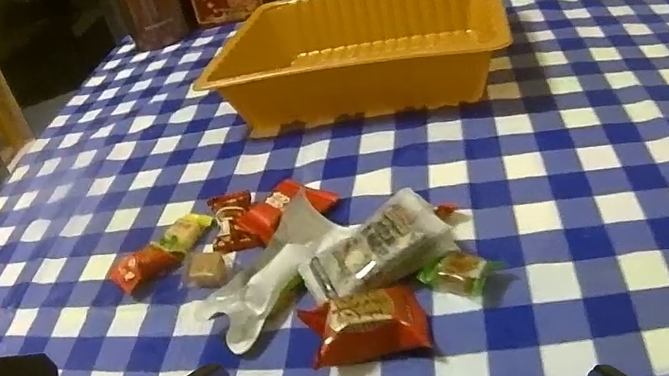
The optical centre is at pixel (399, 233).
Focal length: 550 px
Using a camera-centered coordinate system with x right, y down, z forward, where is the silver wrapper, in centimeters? -8.4, 3.0, 31.0
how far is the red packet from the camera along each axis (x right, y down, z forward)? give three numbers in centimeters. -1.7, 4.1, 26.5
